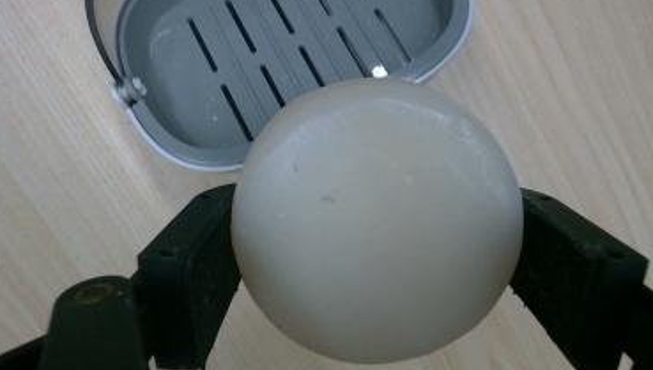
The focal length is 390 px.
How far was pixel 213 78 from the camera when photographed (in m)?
0.161

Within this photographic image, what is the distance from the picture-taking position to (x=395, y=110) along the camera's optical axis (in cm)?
7.4

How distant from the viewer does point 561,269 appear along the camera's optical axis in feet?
0.240

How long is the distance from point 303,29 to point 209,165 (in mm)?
70

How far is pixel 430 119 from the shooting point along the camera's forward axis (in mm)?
73

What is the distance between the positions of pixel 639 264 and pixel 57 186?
0.209m

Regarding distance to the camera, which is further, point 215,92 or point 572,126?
point 572,126

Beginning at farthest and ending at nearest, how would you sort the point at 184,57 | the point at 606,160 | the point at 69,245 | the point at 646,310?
the point at 606,160 > the point at 69,245 > the point at 184,57 > the point at 646,310

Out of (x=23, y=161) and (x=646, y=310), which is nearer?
(x=646, y=310)

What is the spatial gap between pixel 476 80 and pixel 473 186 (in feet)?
0.450

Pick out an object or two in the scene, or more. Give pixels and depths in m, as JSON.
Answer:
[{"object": "grey slotted soap dish", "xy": [273, 53], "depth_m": 0.163}, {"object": "round off-white soap bar", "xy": [376, 216], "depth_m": 0.074}]

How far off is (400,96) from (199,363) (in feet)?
0.205

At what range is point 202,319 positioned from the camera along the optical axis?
70mm

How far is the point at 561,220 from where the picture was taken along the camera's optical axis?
76 mm

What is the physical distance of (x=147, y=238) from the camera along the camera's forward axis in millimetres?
184

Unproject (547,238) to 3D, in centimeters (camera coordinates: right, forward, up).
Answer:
(4.6, 7.8, -1.1)

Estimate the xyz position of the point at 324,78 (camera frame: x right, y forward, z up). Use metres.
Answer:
(-0.001, 0.165, 0.045)

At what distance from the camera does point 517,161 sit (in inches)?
7.79
